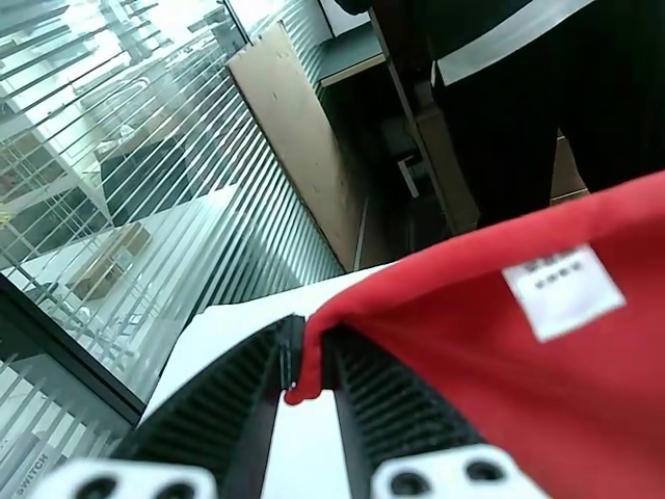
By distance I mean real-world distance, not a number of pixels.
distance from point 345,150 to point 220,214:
31.9 inches.
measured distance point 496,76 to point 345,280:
17.6 inches.
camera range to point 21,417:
22.5 inches.
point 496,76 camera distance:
31.3 inches.
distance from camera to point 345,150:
66.7 inches.
